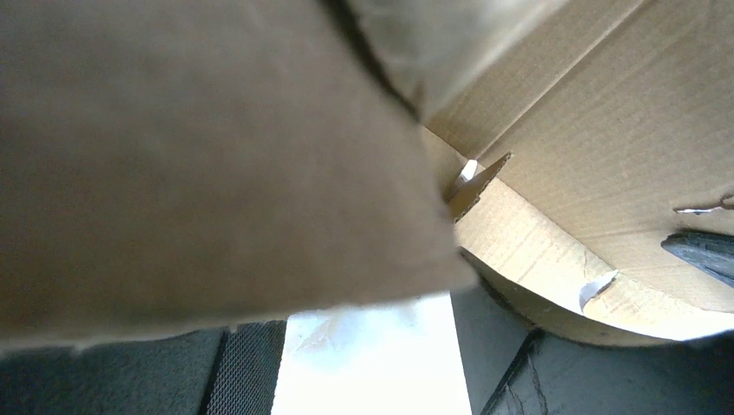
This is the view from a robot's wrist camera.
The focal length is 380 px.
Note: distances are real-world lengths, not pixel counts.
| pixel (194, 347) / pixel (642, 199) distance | 0.15 m |
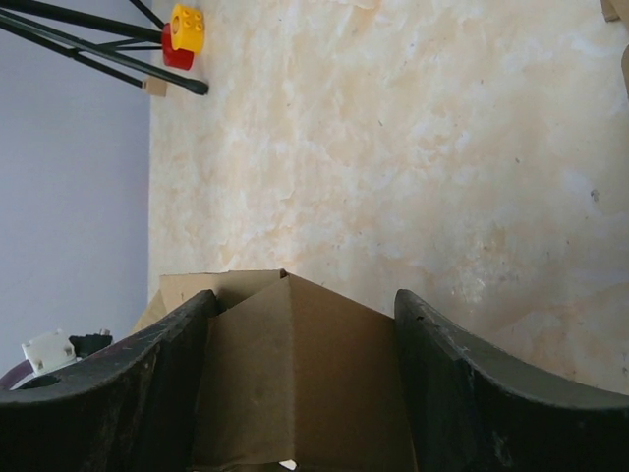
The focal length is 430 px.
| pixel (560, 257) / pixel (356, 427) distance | 0.16 m |
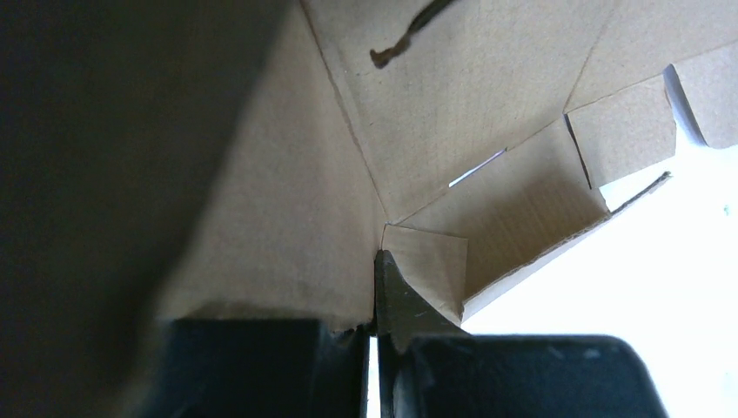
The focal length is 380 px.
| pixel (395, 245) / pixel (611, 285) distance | 0.11 m |
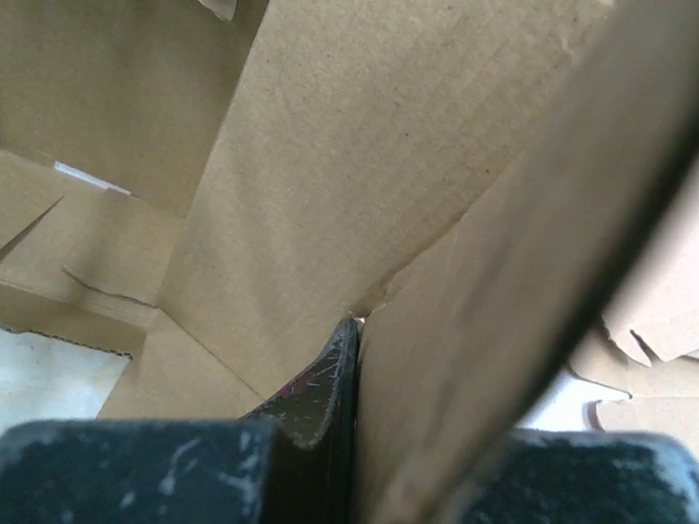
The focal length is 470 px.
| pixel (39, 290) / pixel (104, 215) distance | 0.04 m |
